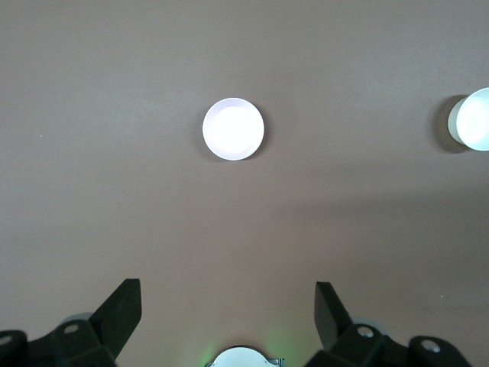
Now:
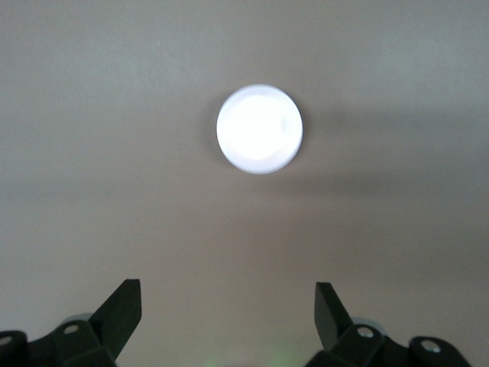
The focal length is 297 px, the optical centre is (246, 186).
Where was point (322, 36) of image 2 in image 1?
[273, 62]
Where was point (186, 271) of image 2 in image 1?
[186, 249]
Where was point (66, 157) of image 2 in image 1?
[92, 162]
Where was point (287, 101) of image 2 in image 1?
[252, 108]
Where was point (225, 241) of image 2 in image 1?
[216, 222]
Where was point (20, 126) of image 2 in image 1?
[59, 142]
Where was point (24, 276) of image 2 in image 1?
[57, 263]
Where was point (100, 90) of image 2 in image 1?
[117, 111]
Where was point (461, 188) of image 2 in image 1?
[392, 164]
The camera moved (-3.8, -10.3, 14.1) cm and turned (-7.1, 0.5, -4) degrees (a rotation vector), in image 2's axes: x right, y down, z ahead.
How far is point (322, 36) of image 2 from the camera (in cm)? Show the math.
Match in image 1: (273, 62)
Lens distortion: small
With the camera's turn undone = (273, 62) rotated by (7.1, -0.5, 4) degrees = (282, 19)
Parallax in x = 282 - 322 = -40 px
Pixels from centre = 282 - 246 = 36 px
Depth = (focal length × move right - pixels from centre × move ahead) / parallax = (297 × (-3.8) - 36 × 14.1) / (-40) = (-1128.6 - 507.6) / (-40) = -1636.2 / (-40) = 40.9 cm
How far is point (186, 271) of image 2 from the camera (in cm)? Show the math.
Match in image 1: (186, 249)
Lens distortion: small
With the camera's turn undone = (186, 249) rotated by (7.1, -0.5, 4) degrees = (181, 207)
Parallax in y = 207 - 271 = -64 px
Pixels from centre = 207 - 186 = 21 px
Depth = (focal length × move down - pixels from centre × move ahead) / parallax = (297 × (-10.3) - 21 × 14.1) / (-64) = (-3059.1 - 296.1) / (-64) = -3355.2 / (-64) = 52.4 cm
